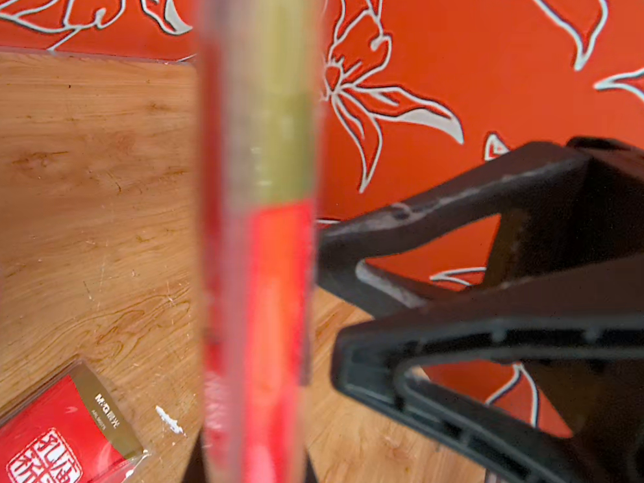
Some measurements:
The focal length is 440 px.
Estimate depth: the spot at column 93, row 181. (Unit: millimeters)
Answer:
422 mm.
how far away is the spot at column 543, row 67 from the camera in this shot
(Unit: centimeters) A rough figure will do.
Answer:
59 cm.
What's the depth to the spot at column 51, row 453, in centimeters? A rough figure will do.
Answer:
27 cm.
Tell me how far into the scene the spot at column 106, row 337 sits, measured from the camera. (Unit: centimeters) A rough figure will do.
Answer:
35 cm.
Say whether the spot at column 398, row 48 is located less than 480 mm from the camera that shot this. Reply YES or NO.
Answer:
NO.
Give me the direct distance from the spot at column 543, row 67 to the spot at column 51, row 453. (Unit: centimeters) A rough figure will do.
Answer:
64 cm.
